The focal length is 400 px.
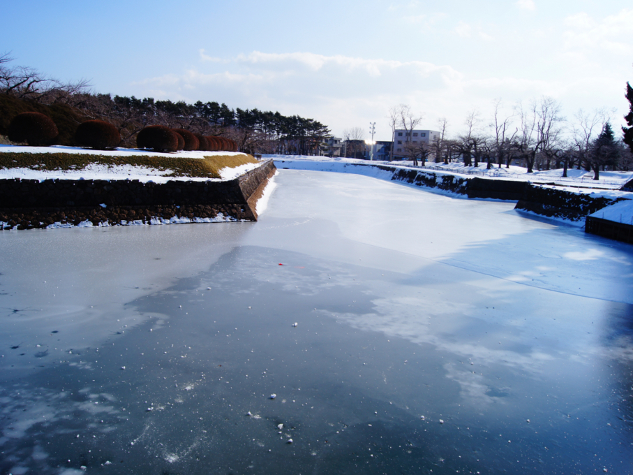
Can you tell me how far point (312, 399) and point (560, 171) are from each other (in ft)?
152

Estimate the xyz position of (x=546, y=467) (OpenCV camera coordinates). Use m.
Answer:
(1.71, 1.71, 2.96)

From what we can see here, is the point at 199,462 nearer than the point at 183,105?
Yes

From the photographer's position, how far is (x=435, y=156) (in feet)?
190

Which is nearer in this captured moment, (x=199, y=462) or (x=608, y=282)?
(x=199, y=462)

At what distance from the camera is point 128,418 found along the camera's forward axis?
3358 mm

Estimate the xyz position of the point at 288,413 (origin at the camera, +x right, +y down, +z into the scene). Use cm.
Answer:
(-24, 154, 349)

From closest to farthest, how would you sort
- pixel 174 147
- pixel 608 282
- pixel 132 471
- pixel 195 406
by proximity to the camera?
1. pixel 132 471
2. pixel 195 406
3. pixel 608 282
4. pixel 174 147

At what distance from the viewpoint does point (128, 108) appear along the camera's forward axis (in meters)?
42.5

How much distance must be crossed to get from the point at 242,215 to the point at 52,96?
18.8 metres

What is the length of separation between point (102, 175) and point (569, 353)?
42.1 feet

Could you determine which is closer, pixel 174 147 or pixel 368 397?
pixel 368 397

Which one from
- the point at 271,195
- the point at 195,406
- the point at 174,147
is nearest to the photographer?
the point at 195,406

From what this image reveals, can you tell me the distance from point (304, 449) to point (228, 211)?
1086cm

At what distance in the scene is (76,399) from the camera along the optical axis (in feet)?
11.8

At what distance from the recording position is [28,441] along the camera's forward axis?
308 centimetres

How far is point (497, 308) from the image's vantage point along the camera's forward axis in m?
6.20

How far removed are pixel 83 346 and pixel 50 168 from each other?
32.7 feet

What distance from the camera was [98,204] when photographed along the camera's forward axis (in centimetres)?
1202

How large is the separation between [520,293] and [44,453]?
6940 millimetres

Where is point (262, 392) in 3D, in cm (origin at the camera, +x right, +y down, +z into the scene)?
(-51, 146, 379)

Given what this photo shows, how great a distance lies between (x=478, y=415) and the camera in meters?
3.56

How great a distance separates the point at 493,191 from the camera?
23901 mm
